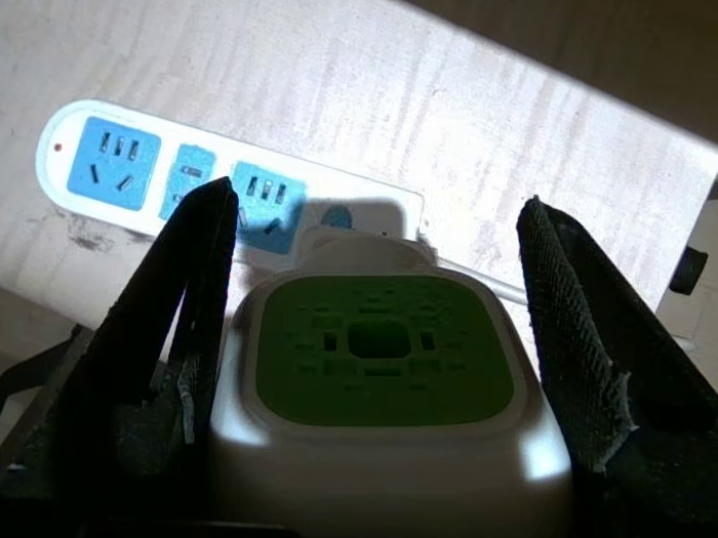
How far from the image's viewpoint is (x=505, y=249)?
12.41 inches

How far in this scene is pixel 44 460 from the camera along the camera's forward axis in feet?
0.221

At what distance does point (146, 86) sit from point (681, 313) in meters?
1.088

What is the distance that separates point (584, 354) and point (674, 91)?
0.898ft

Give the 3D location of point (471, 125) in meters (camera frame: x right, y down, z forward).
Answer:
(0.053, -0.068, 0.313)

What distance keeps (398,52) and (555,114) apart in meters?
0.080

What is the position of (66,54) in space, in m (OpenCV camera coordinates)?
(-0.138, -0.101, 0.299)

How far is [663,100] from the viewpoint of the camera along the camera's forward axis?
32.0cm

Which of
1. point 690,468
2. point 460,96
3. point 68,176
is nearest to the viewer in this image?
point 690,468

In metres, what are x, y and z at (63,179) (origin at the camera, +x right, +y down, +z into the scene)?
(-0.127, -0.038, 0.274)

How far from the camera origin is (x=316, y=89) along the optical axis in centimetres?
30.8

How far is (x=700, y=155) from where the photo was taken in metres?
0.321

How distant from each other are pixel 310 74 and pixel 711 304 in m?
1.072

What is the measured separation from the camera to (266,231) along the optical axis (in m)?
0.280

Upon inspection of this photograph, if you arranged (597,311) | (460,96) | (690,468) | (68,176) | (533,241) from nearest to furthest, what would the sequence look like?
(690,468)
(597,311)
(533,241)
(68,176)
(460,96)

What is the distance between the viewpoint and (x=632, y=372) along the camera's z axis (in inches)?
3.34

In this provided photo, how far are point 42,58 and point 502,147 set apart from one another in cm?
22.1

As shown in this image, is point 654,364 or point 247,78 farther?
point 247,78

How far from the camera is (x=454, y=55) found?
31.2 cm

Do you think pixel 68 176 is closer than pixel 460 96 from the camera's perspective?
Yes

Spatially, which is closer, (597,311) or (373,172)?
(597,311)

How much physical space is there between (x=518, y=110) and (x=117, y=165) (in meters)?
0.186

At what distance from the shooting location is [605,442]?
84mm
